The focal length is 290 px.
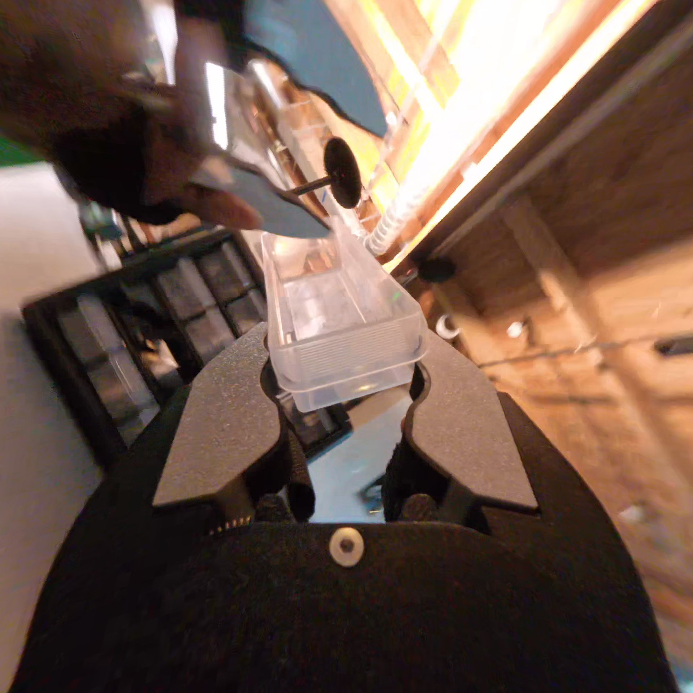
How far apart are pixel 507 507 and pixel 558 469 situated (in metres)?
0.018

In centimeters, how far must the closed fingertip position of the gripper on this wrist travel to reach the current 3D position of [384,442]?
516.4

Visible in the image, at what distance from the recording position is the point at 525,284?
2.873 meters

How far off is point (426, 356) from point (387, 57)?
4.053m

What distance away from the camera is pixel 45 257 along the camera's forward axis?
0.368 m

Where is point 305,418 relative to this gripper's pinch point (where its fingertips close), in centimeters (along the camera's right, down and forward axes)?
(-4.4, 8.5, 16.7)

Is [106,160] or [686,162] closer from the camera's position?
[106,160]

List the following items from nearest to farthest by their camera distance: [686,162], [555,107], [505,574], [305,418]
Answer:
[505,574] < [305,418] < [555,107] < [686,162]

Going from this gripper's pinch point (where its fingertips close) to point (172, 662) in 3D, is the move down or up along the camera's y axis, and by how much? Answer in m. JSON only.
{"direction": "down", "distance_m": 0.050}

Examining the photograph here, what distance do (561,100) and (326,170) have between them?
1229mm

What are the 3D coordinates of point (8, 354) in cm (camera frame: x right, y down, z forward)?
(-26.6, 0.6, 22.8)

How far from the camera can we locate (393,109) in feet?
10.292

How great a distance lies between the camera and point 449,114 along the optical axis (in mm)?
1869

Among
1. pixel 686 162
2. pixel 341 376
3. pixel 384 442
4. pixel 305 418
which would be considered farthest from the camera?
pixel 384 442

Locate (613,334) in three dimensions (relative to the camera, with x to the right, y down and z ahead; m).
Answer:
(2.206, -0.097, 2.407)

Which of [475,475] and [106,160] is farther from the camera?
[106,160]

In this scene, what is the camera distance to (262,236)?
211 millimetres

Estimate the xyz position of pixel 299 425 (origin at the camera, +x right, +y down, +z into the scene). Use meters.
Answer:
(-0.050, 0.084, 0.310)

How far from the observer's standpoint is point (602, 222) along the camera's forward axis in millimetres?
2115

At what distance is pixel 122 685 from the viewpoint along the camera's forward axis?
36 mm

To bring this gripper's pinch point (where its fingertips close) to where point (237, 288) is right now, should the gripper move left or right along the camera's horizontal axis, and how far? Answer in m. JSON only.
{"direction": "left", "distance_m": 0.118}

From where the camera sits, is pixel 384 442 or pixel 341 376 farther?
pixel 384 442

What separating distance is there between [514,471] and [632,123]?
275.7 centimetres

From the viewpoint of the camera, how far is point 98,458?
261mm

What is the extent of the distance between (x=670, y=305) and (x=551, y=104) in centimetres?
176.5

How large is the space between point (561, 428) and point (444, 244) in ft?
8.364

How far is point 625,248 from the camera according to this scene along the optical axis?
6.799 ft
